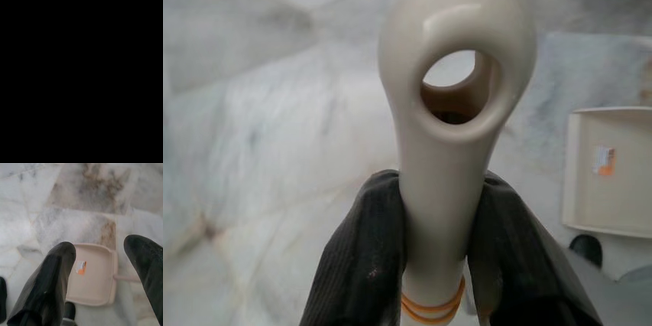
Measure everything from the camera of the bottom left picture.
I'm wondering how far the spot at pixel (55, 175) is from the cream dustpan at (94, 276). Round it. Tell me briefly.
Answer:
23 inches
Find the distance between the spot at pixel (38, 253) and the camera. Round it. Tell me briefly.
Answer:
The depth is 26 inches.
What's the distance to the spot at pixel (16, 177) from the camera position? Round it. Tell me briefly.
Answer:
Close to 29 inches.
